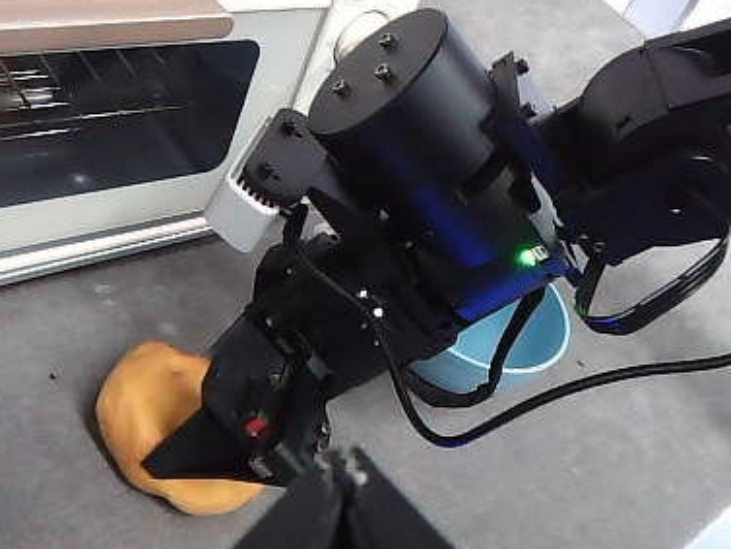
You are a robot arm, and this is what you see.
Tell me how far into the scene the spot at pixel column 144, row 412 sits, measured from the camera. -> 39.6 centimeters, roughly.
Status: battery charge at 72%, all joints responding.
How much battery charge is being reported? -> 72%
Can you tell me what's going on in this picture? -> A black robot arm is reaching down to a rounded orange-brown object on a grey surface, with a light blue bowl-like container and a toaster-style oven nearby.
How far away from the viewer does the oven at pixel column 0, row 125 sit? -> 38.9 centimeters.
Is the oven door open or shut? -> The oven door appears to be shut.
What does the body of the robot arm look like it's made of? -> It looks like black metal or hard plastic, held together with screws.
